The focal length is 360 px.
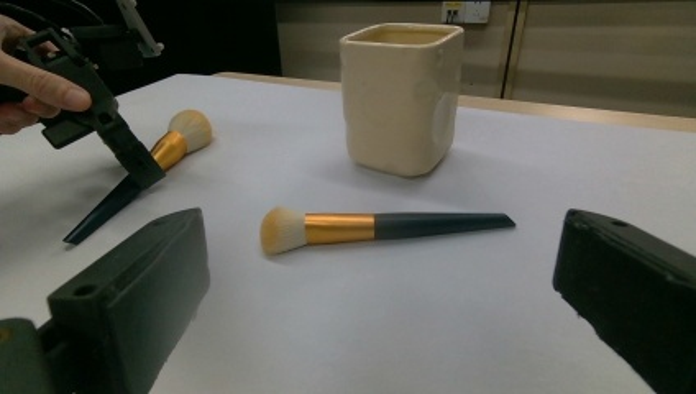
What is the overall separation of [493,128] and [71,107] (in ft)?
1.223

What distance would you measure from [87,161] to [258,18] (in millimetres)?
1105

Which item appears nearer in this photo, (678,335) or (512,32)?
(678,335)

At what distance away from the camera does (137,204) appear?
0.301 meters

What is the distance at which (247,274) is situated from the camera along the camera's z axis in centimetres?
22.5

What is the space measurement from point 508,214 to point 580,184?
0.075 meters

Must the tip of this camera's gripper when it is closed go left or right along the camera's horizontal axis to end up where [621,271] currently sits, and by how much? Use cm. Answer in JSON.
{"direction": "right", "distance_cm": 4.6}

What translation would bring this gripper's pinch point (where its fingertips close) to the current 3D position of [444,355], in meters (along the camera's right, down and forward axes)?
(0.038, 0.071, 0.059)

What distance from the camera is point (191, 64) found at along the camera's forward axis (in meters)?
1.209

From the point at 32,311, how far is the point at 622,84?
5.209 ft

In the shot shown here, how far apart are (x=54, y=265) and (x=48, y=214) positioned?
0.081 metres

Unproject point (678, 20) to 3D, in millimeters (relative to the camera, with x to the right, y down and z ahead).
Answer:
(1005, -532, 1079)

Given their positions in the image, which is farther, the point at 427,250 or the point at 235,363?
the point at 427,250

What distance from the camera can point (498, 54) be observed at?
4.441ft

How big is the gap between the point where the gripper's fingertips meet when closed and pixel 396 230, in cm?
12.9

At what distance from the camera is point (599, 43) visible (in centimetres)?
119.5

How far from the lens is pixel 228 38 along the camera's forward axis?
1.254m

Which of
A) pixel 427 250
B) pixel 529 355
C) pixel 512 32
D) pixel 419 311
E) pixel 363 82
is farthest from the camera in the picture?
pixel 512 32

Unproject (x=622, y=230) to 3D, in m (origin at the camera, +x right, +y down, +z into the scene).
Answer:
(0.059, 0.007, 0.076)

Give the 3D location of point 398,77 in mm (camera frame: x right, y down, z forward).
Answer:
(36, -85, 255)

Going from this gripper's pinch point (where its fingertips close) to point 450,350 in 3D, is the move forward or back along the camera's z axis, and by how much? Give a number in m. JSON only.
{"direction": "forward", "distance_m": 0.061}

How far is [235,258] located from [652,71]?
58.70 inches

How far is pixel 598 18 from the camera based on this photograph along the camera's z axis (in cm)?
116.6

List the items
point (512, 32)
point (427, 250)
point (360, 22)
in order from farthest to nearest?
point (360, 22), point (512, 32), point (427, 250)

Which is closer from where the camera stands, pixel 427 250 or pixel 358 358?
pixel 358 358

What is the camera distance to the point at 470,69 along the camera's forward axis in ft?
4.677

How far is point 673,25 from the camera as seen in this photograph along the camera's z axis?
1.088 m
